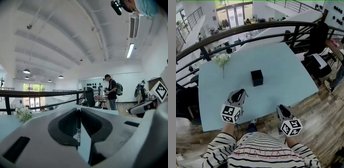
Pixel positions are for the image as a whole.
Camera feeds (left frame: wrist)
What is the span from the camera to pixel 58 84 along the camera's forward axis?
6.831 meters

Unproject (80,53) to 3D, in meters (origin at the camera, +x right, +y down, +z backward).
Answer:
(-0.236, -2.483, -3.589)

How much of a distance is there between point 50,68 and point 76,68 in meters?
3.088

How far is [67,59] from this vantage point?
14.182ft

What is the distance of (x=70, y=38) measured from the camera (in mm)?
2101

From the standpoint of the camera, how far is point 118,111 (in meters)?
2.048

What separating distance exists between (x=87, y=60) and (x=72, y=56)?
1.535 meters

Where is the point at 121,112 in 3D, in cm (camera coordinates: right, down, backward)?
(184.5, 134.4, -191.5)

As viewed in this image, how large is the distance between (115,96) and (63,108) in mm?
1754

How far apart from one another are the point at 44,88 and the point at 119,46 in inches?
349.81

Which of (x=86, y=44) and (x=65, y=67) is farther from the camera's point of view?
(x=65, y=67)

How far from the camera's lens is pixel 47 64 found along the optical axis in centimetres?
406.7

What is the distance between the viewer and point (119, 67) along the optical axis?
11.982 ft

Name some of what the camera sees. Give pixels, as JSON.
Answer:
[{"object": "thin black pen", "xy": [78, 128]}]

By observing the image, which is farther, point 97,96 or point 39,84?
point 39,84

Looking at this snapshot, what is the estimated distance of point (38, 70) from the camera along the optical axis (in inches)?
169.34

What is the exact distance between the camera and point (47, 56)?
10.758 feet
